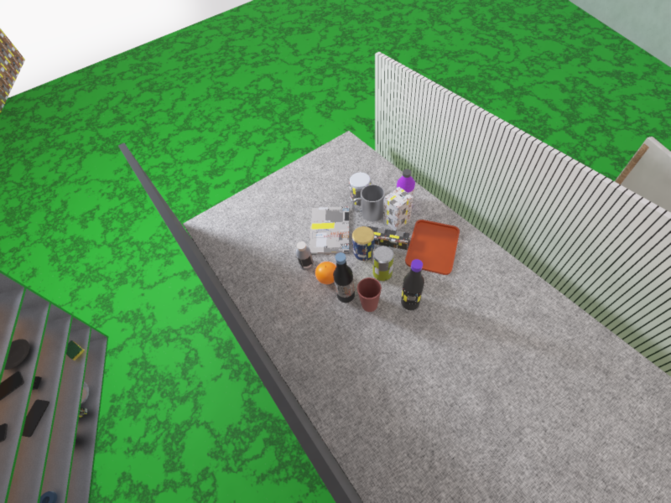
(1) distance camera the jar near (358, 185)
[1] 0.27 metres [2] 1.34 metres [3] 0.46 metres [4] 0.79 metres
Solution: [2] 1.34 metres
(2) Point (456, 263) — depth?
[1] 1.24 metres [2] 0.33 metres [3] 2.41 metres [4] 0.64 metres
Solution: [1] 1.24 metres
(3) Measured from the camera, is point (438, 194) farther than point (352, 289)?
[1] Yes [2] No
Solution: [1] Yes
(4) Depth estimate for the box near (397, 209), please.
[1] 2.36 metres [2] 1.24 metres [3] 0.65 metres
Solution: [2] 1.24 metres
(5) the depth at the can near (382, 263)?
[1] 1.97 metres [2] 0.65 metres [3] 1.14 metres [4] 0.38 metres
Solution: [3] 1.14 metres
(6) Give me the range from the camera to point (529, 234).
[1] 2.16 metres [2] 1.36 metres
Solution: [2] 1.36 metres
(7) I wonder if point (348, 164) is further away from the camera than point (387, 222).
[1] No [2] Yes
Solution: [2] Yes
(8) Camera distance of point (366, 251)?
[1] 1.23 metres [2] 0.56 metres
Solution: [1] 1.23 metres
